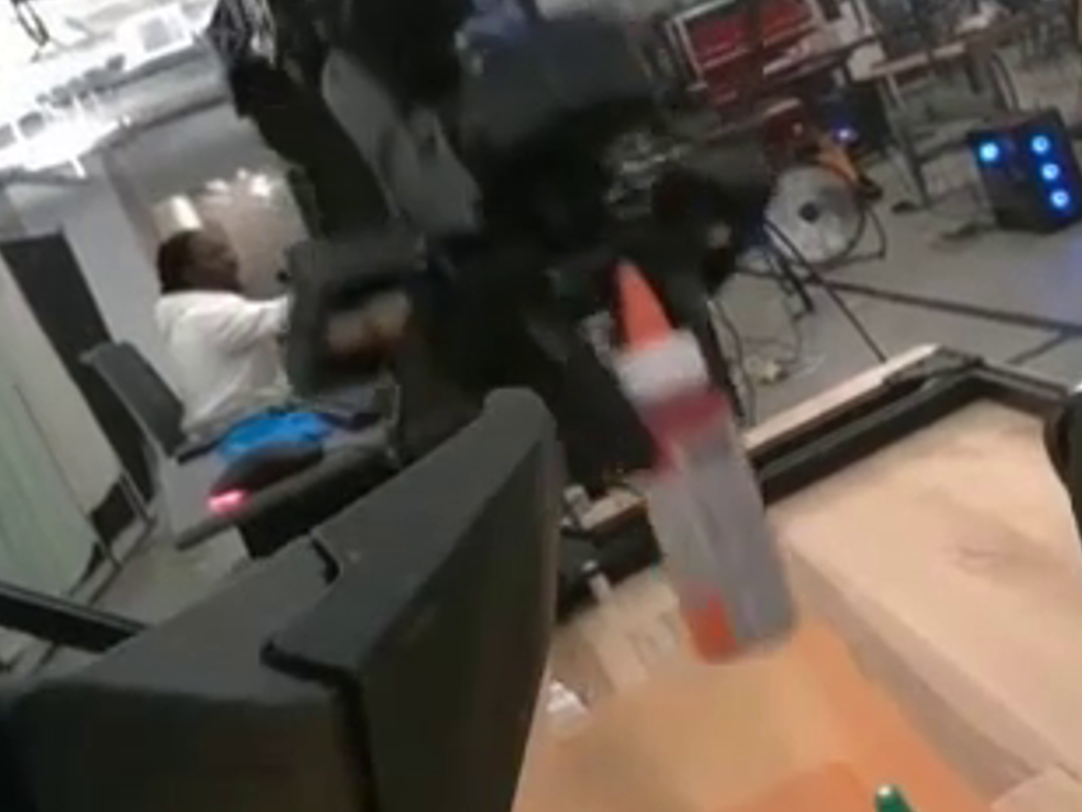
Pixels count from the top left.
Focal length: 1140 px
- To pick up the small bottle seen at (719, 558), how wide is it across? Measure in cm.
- around 2.9 cm
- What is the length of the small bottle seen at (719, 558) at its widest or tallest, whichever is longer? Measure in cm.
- around 12.5 cm
